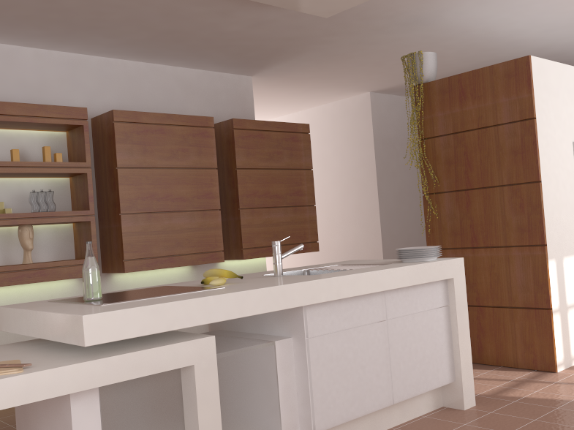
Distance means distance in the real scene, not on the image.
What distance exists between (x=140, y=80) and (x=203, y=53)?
58cm

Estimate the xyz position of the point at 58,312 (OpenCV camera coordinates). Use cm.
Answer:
(-78, 33, 221)

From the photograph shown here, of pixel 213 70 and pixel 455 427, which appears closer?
pixel 455 427

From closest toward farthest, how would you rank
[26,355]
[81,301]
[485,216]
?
[26,355] → [81,301] → [485,216]

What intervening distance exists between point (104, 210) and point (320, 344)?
106 inches

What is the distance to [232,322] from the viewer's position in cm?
314

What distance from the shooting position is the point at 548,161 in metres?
4.15

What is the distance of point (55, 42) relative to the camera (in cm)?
468

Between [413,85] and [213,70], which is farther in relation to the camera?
[213,70]

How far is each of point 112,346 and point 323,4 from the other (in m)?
2.50

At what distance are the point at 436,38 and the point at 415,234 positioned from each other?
2.89m

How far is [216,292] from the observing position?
2497mm

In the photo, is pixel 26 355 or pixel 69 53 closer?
pixel 26 355

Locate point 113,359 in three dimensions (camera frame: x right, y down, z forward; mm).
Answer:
(-576, 480, 2154)

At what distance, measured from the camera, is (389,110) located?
7.50m

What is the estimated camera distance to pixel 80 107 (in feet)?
15.1

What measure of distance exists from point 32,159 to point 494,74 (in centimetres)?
325

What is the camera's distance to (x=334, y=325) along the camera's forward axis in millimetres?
2857

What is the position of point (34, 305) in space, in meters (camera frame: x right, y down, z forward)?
(-1.01, 0.36, 2.58)

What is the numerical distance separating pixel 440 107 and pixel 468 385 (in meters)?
2.02

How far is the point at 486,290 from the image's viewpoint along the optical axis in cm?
437

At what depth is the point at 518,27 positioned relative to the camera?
5203 mm

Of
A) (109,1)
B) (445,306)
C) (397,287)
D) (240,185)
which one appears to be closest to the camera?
(397,287)
